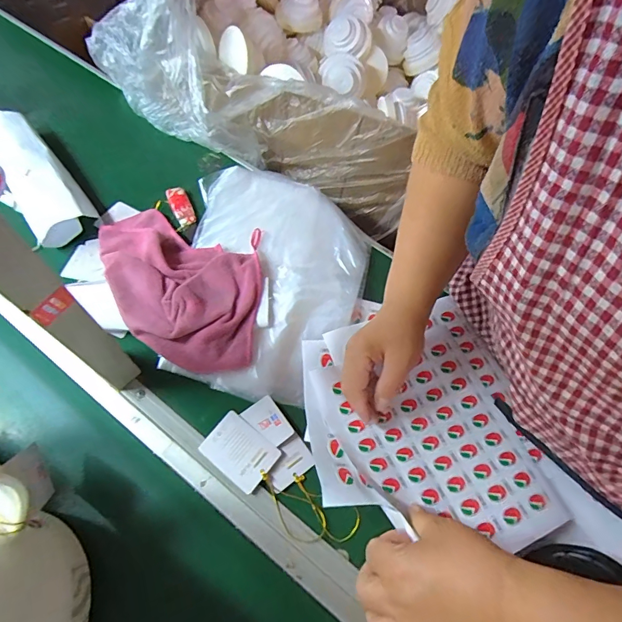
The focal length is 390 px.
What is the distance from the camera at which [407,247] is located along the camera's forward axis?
1.329ft

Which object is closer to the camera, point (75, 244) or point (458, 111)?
point (458, 111)

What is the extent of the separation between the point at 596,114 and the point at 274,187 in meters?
0.429

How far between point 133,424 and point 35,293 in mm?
196

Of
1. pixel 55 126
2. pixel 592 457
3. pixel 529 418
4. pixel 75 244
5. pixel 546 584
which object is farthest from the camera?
pixel 55 126

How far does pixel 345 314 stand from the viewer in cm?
46.8

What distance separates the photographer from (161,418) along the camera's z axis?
40.2cm

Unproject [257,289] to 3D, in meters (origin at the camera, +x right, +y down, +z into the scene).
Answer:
(-0.064, -0.026, 0.463)

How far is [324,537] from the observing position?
361mm

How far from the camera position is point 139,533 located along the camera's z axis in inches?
14.13

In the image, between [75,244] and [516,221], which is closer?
[516,221]

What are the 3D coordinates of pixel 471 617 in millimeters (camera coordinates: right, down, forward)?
(101, 192, 243)

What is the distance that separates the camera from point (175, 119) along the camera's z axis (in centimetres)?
57.8

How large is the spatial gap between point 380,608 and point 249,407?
0.206m

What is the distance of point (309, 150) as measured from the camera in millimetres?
590

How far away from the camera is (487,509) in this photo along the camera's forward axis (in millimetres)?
369

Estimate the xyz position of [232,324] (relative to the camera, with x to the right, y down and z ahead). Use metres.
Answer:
(-0.088, 0.015, 0.434)

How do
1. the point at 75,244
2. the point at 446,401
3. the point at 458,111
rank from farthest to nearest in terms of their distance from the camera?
the point at 75,244 → the point at 446,401 → the point at 458,111

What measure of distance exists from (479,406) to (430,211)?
0.224 metres

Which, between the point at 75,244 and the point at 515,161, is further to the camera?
the point at 75,244

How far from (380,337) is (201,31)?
51.2 cm

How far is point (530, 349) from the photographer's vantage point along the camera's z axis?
0.880 feet

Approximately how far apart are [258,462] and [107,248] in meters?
0.319
